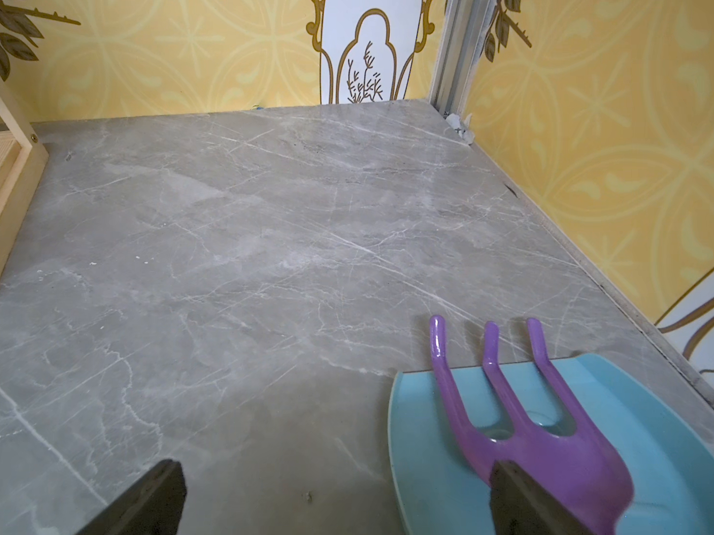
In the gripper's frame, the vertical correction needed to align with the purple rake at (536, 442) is 37 millimetres down.
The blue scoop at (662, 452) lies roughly 171 millimetres from the fingertips.
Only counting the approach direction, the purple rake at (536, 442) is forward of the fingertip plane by 43 millimetres.
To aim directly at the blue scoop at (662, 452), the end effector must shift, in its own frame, down.
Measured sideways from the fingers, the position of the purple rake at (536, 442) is 93 millimetres right.
